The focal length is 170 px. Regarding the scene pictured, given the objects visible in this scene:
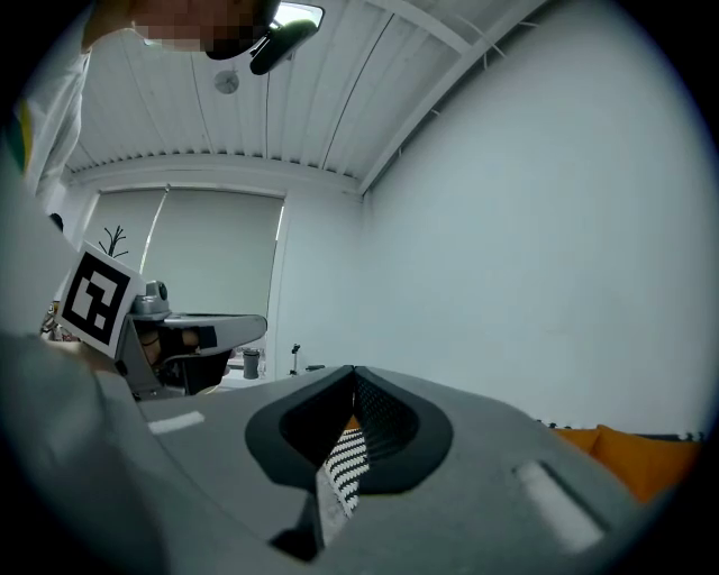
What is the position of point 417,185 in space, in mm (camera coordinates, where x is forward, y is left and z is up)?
(1261, -481, 834)

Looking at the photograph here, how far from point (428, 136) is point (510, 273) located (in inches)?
51.96

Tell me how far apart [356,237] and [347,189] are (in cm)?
65.6

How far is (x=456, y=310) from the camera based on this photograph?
88.5 centimetres

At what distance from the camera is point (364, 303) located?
1.899 metres

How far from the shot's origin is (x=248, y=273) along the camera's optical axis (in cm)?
168.0

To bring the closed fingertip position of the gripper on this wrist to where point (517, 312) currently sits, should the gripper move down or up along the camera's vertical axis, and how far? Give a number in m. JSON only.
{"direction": "down", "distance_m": 0.066}

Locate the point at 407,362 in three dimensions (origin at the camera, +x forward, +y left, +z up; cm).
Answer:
(119.6, -35.9, -57.8)

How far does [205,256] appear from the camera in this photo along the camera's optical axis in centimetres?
151.3

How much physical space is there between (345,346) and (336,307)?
1.456 ft

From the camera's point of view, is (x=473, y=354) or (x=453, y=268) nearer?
(x=473, y=354)

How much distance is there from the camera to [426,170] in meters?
1.160

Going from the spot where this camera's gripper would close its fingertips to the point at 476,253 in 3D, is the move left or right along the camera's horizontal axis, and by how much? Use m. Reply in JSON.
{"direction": "right", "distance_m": 0.633}

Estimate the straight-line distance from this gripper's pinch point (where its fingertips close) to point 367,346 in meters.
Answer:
1.744

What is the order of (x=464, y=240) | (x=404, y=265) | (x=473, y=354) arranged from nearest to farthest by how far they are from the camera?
(x=473, y=354)
(x=464, y=240)
(x=404, y=265)

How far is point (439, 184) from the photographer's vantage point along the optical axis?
1042 millimetres

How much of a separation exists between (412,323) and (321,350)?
1.014m

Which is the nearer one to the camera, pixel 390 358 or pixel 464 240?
pixel 464 240

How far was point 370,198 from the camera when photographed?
203.9 centimetres

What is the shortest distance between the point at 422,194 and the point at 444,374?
1282 millimetres

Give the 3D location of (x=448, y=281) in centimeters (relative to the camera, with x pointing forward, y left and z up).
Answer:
(96.0, -53.9, 2.7)

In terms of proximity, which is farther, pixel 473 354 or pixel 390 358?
pixel 390 358

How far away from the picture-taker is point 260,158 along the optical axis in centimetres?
159.6

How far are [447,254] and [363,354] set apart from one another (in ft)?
4.470

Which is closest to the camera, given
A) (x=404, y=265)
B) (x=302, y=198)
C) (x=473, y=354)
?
(x=473, y=354)

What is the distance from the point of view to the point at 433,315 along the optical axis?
1.041 m

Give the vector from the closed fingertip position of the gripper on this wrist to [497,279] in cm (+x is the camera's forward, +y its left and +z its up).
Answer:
(58.1, -66.6, 8.5)
